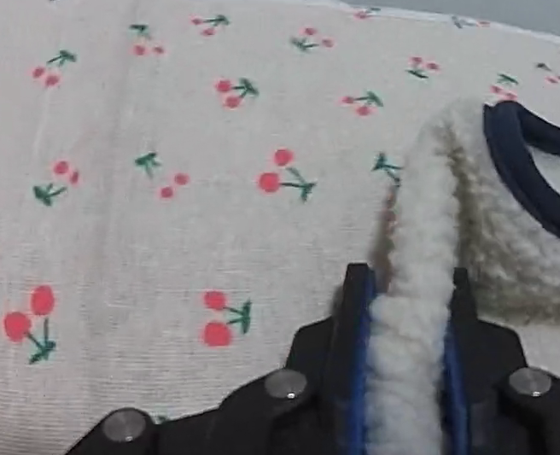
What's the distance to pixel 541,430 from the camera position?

2.5 in

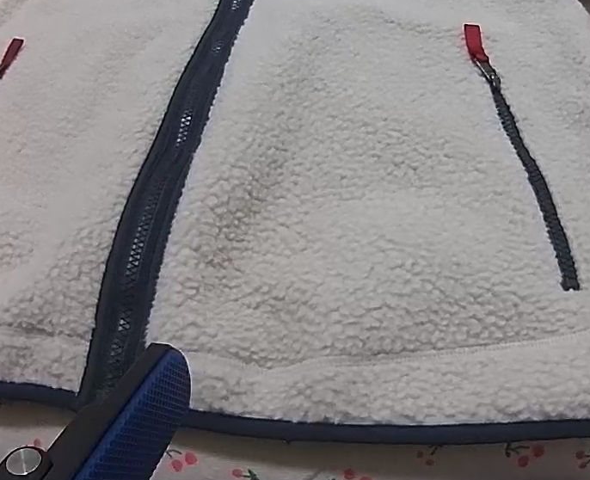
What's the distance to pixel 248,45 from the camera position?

12.8 in

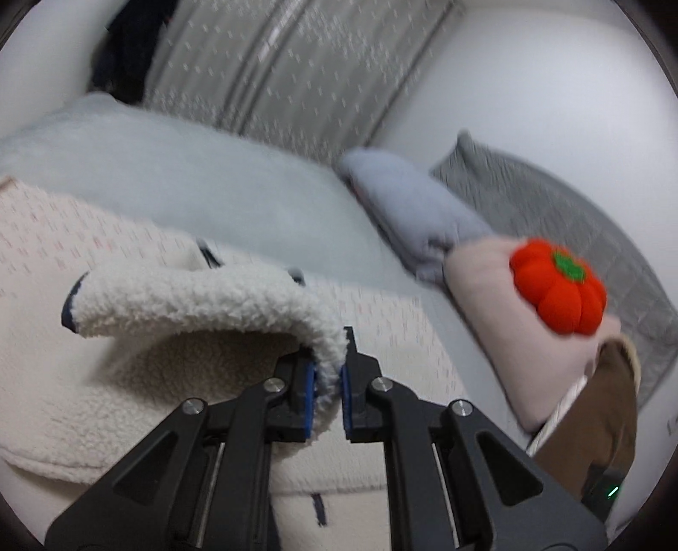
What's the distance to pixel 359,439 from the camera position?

2.6 in

